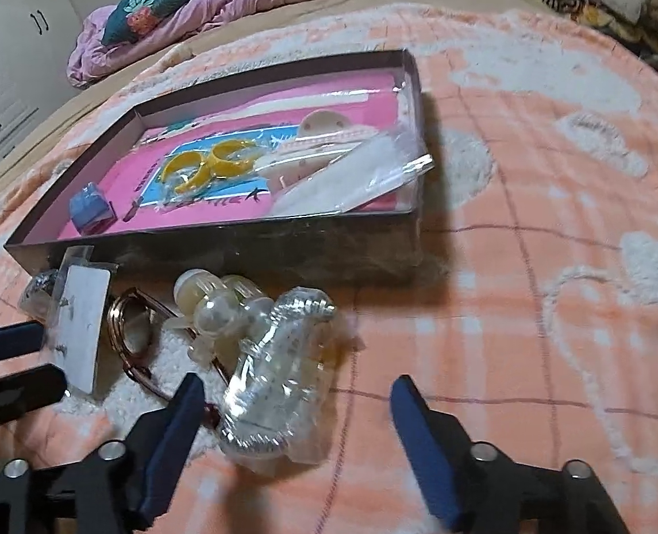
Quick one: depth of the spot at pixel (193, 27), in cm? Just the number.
117.9
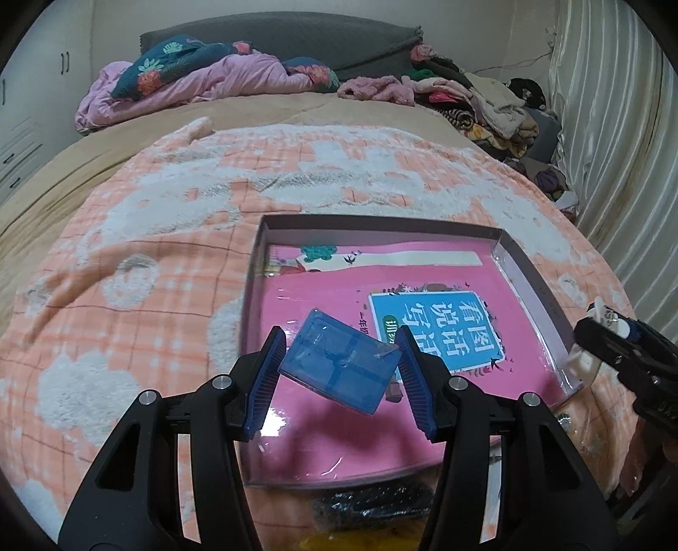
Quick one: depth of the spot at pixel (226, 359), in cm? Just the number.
17.7
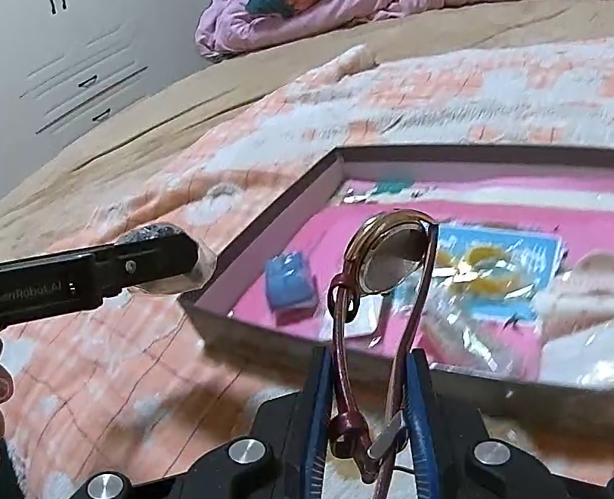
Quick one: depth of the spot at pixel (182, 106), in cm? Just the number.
114.8
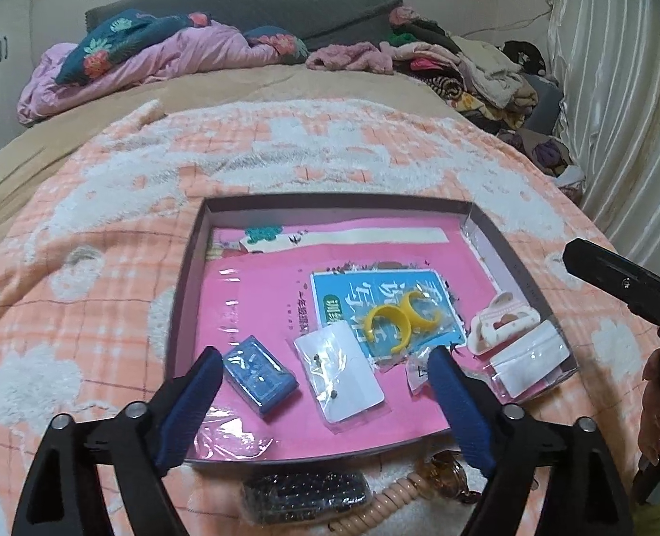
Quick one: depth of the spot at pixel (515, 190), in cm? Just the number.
45.8
